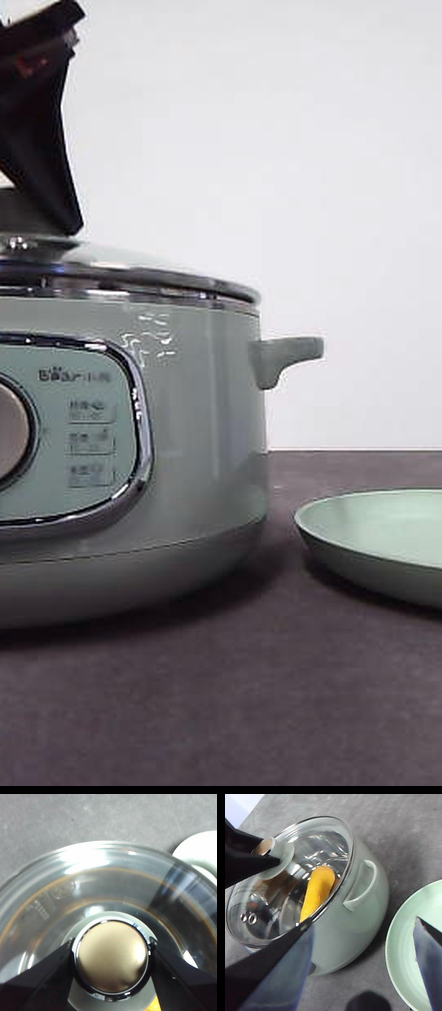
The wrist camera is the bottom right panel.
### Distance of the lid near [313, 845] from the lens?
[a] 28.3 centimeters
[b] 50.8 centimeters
b

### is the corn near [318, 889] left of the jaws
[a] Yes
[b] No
a

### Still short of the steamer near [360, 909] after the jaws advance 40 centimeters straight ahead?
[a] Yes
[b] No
b

